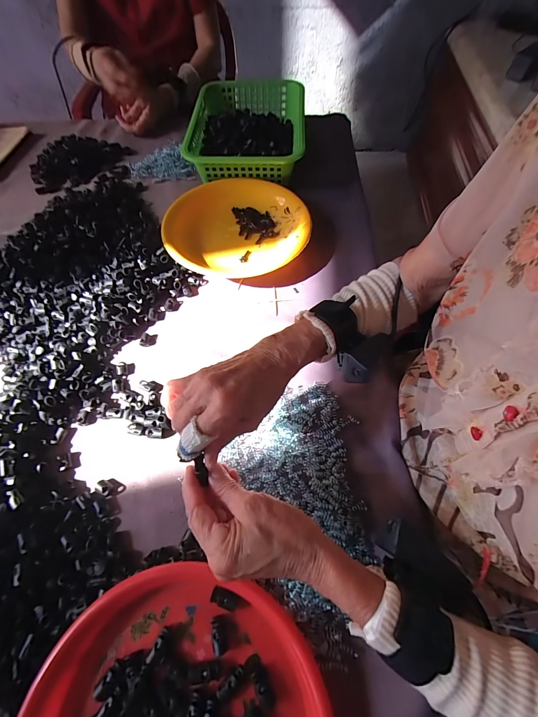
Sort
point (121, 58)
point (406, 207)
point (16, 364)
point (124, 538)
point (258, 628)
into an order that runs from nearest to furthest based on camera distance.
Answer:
point (258, 628) < point (124, 538) < point (16, 364) < point (121, 58) < point (406, 207)

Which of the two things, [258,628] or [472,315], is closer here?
[472,315]

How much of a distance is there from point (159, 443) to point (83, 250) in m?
0.361

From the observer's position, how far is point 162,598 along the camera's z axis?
0.294 m

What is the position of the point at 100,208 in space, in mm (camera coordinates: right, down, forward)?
(-297, -263, 520)

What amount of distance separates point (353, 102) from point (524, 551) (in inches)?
70.70

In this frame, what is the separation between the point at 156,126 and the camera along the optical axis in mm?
690

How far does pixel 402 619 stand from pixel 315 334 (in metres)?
0.226

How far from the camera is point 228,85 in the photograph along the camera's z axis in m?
0.644

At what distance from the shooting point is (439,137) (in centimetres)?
128.0

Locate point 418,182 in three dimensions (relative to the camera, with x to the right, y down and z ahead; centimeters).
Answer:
(71.6, -84.2, 141.6)

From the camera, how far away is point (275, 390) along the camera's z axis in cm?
26.4

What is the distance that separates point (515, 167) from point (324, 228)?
35.5 centimetres

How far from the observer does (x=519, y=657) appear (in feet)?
0.655

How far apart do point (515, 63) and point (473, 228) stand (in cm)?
107.7

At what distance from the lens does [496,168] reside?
214 mm

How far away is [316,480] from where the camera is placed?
341 mm

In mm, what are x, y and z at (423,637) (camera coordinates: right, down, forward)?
(103, 185, 196)

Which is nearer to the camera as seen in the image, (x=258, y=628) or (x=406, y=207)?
(x=258, y=628)

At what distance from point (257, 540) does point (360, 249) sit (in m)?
0.459

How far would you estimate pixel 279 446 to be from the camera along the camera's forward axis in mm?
361

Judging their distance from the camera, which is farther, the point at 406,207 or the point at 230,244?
the point at 406,207

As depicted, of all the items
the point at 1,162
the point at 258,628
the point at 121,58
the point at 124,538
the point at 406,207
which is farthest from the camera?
the point at 406,207
